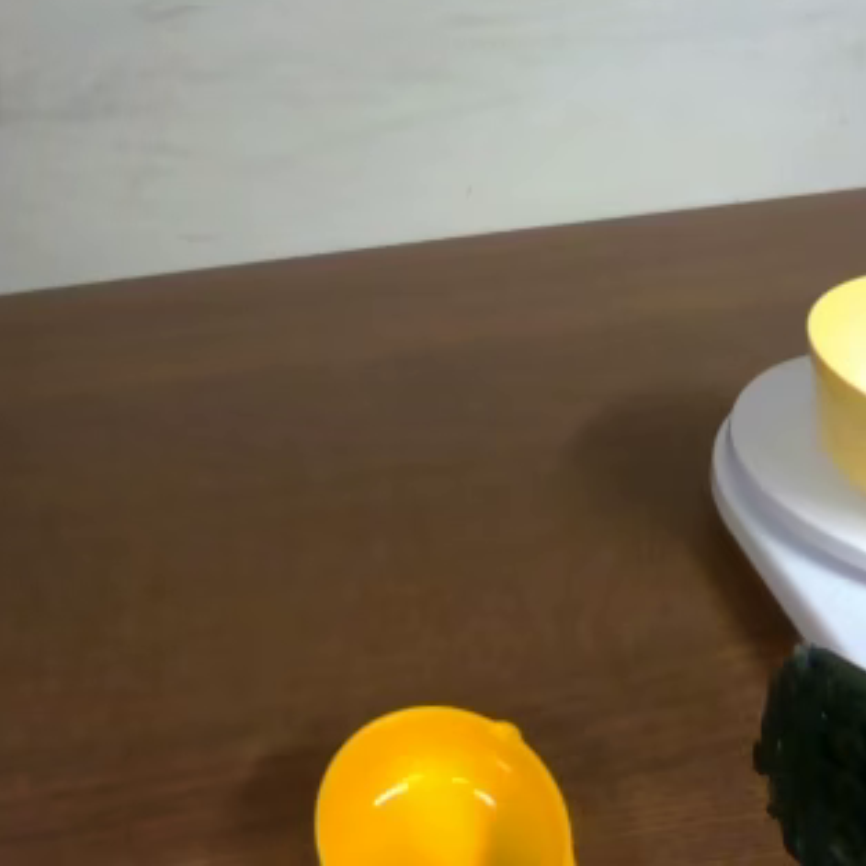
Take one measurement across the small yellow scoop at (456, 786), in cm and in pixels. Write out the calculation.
Actual size ≈ 6.1 cm
Edge pixels: (321, 786), (555, 786)
Size in the image = 555 − 321 = 234 px
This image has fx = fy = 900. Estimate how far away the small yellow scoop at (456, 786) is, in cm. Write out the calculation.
Depth = focal length × actual size ÷ size in the image = 900 × 6.1 ÷ 234 = 23.5 cm
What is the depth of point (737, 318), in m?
0.497
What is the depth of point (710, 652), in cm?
30.2
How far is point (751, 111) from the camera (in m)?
0.603
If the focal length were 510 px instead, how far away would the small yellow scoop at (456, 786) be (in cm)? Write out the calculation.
Depth = focal length × actual size ÷ size in the image = 510 × 6.1 ÷ 234 = 13.3 cm
